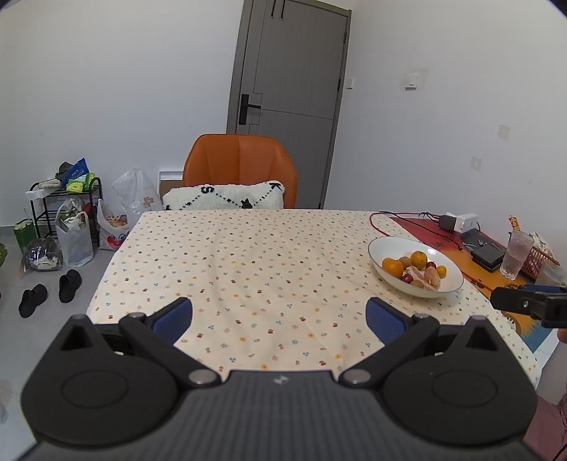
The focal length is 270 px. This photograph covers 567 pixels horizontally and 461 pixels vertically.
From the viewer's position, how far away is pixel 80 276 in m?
1.319

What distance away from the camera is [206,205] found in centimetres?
90.4

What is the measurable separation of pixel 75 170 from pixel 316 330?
205.9 centimetres

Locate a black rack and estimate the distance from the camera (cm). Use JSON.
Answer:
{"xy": [70, 192], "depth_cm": 144.1}

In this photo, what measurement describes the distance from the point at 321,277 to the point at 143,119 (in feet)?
6.031

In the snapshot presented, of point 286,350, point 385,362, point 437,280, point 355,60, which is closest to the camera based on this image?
point 385,362

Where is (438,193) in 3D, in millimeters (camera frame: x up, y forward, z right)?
(213, 1103, 767)

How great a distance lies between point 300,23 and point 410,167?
142.4cm

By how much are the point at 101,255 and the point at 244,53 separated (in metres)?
1.817

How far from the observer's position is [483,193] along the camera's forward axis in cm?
84.5

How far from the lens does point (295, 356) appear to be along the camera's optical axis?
0.288 metres

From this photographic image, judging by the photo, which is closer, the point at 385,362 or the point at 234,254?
the point at 385,362

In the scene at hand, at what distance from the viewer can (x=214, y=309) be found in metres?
0.343

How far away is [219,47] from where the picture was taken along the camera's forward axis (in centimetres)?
151.9

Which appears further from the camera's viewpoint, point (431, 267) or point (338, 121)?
point (338, 121)

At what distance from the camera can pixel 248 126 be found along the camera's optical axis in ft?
6.103

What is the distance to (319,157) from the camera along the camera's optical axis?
2.130m

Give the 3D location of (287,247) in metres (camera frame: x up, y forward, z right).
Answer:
(-0.022, 0.533, 0.014)
